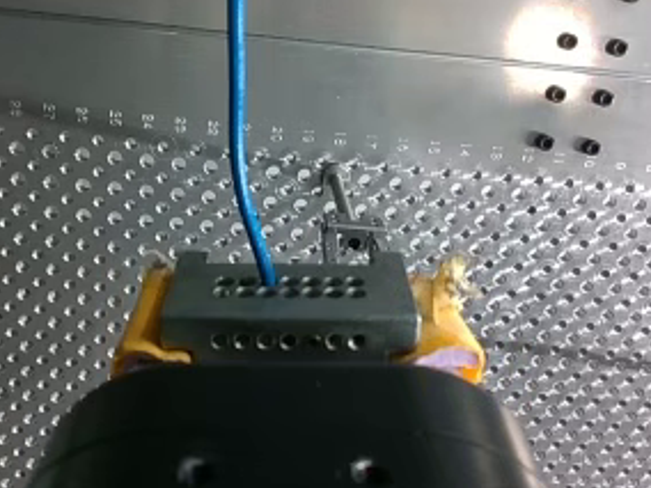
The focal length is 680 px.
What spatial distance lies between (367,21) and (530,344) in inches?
9.90

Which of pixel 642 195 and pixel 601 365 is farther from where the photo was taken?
pixel 601 365

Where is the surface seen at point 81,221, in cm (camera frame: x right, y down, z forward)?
(-15.9, -1.5, 44.1)

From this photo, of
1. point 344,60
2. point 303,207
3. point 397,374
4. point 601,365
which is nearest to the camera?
point 397,374

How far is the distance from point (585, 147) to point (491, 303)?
0.392ft

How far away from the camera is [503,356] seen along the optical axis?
499mm

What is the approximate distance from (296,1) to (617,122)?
0.699 ft

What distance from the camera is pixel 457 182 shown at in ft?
1.472

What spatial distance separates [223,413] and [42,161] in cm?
39.0

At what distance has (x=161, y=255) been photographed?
0.450 metres

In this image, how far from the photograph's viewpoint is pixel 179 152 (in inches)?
16.88

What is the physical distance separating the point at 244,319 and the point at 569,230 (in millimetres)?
399

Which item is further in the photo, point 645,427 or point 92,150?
point 645,427

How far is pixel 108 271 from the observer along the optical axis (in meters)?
0.455

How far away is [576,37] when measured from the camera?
415 mm

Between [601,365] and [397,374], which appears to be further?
[601,365]

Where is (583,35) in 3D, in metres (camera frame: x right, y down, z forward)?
(0.153, -0.124, 0.421)

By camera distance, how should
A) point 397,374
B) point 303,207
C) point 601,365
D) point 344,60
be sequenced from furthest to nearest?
point 601,365 → point 303,207 → point 344,60 → point 397,374

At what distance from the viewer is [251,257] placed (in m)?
0.458

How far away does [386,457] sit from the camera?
0.247ft

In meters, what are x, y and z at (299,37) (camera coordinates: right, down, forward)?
(-0.016, -0.122, 0.409)

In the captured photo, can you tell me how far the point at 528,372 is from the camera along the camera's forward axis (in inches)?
19.86

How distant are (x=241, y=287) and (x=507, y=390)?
0.428 metres
